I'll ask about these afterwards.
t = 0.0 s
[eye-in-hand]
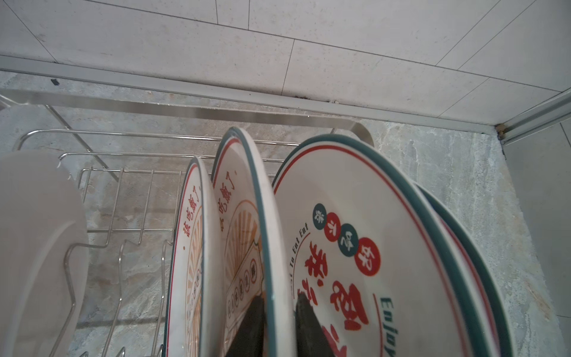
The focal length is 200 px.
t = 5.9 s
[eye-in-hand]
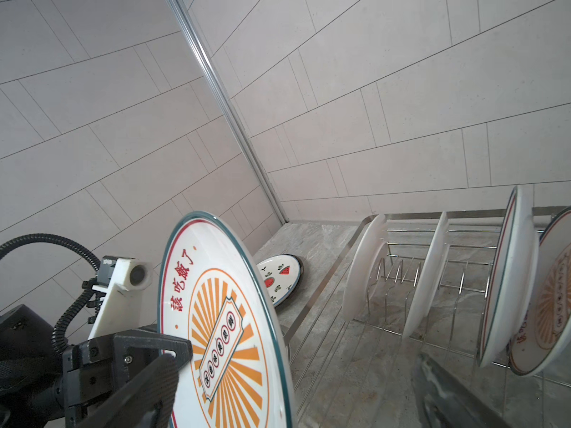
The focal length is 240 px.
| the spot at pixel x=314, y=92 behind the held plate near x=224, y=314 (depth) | 46.3 centimetres |
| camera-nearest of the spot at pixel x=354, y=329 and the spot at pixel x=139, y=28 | the spot at pixel x=354, y=329 |
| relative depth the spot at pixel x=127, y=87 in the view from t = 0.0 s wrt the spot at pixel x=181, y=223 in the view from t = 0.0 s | 8.5 centimetres |
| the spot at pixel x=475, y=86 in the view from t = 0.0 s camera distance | 32.5 centimetres |
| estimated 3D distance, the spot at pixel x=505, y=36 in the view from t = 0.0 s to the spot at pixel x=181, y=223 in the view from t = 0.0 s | 44.4 centimetres |
